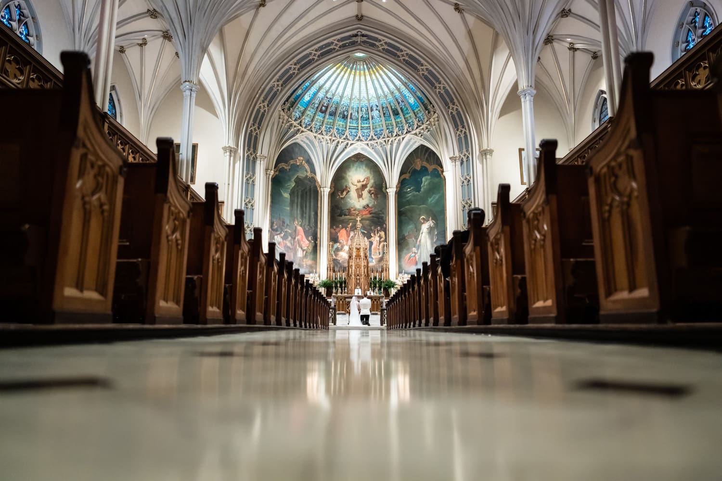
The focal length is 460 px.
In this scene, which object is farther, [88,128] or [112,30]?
[112,30]

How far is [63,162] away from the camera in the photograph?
7.65 ft

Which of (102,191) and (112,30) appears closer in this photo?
(102,191)

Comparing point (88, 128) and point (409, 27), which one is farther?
point (409, 27)

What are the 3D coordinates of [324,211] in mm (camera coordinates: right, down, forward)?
(-1640, -1293, 20688)

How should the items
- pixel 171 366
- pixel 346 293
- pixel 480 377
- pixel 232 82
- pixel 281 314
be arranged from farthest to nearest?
pixel 346 293 → pixel 232 82 → pixel 281 314 → pixel 171 366 → pixel 480 377

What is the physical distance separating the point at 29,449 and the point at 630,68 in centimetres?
286

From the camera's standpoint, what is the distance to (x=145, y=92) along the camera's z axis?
15.2 m

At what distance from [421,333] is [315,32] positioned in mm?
14711

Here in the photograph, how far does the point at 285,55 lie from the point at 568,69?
372 inches

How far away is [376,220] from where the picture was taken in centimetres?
2086

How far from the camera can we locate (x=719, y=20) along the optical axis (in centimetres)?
923

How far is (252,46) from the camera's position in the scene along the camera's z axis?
15336 millimetres

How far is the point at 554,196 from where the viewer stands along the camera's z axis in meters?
3.27

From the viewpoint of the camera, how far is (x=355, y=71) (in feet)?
66.9

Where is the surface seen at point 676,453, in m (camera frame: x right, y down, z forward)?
(0.25, 0.17, 0.37)

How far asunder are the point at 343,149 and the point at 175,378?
21040 mm

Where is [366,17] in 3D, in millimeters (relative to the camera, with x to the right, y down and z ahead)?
(178, -7856, 16141)

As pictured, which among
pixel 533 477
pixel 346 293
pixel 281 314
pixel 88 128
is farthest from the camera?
pixel 346 293

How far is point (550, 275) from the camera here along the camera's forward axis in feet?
10.5

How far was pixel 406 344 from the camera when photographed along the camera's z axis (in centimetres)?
215

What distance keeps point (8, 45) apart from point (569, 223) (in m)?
6.29

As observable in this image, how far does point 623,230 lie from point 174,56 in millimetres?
15896
